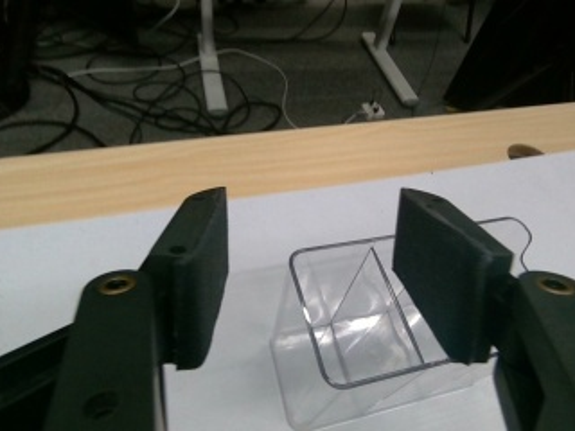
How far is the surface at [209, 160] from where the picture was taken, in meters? The surface at [209, 160] sits about 0.371 m away.
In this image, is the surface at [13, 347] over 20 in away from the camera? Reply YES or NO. NO
